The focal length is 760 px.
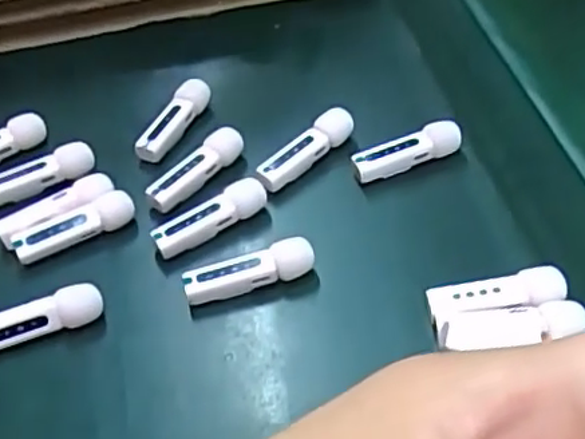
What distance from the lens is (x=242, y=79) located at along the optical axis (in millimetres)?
515

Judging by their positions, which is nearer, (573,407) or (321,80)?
(573,407)

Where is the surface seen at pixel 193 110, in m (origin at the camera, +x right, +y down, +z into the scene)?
(-0.061, -0.067, 0.468)

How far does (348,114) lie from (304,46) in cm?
11.6

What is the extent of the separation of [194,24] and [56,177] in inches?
7.38

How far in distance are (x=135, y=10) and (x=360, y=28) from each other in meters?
0.161

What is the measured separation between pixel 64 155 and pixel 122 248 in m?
0.068

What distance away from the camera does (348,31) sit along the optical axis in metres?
0.534

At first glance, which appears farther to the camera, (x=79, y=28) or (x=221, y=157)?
(x=79, y=28)

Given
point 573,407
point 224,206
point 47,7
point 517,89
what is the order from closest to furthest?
point 573,407 < point 224,206 < point 517,89 < point 47,7

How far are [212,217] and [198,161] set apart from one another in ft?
0.138

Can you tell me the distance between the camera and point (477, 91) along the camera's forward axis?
0.471 m

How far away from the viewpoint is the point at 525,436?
0.096 meters

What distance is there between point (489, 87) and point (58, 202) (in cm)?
26.5

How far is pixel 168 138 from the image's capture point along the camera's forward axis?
1.485 feet

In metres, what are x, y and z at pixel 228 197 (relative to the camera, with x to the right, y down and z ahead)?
(-0.034, -0.012, 0.405)

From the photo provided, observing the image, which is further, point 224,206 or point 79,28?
point 79,28

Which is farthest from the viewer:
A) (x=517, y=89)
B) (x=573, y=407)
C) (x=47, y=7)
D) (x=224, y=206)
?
(x=47, y=7)

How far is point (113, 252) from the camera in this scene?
41.8 centimetres

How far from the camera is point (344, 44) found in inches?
20.60

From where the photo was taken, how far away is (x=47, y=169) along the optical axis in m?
0.438

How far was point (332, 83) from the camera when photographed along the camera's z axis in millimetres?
513

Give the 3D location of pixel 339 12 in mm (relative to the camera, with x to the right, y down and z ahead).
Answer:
(34, -151, 554)
